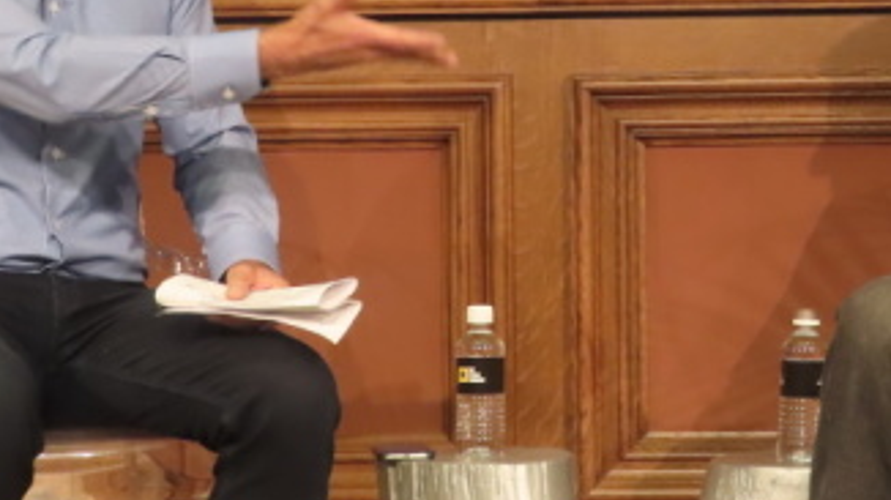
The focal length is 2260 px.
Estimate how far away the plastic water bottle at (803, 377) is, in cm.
292.6
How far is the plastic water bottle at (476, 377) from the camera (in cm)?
291.8
